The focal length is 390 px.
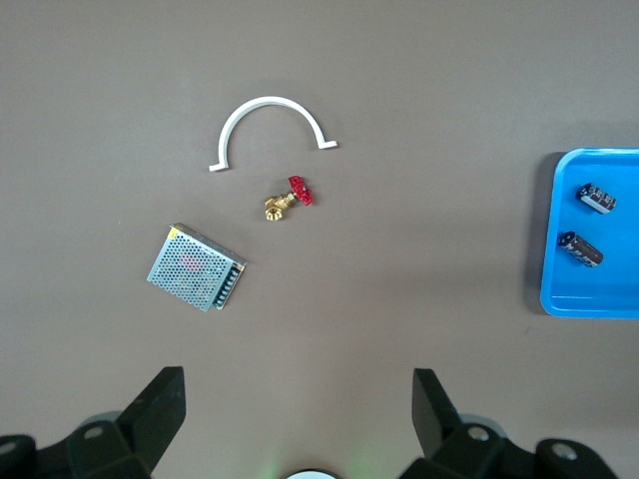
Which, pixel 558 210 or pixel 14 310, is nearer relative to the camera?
pixel 558 210

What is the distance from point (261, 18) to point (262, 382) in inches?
23.36

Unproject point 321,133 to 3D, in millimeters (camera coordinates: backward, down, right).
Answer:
(-606, -173, -1)

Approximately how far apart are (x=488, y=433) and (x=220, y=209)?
0.577 metres

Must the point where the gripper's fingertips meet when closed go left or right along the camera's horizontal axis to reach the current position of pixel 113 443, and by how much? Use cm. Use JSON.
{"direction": "left", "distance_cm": 4.4}

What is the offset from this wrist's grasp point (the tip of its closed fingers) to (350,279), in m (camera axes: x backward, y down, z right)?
(-0.480, -0.002, 0.057)

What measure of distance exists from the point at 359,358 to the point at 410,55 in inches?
19.53

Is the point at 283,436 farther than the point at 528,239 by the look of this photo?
Yes

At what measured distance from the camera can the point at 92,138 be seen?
61.5 cm

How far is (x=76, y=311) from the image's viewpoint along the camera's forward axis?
26.23 inches

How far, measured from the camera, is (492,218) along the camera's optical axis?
62.1 centimetres

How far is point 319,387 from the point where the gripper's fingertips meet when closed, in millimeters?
549

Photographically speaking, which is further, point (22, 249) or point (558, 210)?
point (22, 249)

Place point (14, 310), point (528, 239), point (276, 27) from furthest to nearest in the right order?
point (14, 310) > point (528, 239) > point (276, 27)

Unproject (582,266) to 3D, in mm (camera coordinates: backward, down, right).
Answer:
(-629, 38, 426)

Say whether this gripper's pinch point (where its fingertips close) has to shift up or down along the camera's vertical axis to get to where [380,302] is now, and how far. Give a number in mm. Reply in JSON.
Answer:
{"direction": "down", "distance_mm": 37}

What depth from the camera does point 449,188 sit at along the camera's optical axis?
2.015ft

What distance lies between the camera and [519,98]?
0.588m

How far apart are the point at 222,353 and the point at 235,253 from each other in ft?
0.592

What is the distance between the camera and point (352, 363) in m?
0.669

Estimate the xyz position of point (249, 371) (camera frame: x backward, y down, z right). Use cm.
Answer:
(-67.7, 22.5, -12.9)

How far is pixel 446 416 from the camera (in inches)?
4.56

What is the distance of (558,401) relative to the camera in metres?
0.671

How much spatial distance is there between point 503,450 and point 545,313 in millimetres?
640

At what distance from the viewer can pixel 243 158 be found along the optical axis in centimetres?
61.4

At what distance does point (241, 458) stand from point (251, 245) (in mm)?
400

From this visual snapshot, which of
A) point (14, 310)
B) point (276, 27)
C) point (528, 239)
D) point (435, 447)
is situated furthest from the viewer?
point (14, 310)
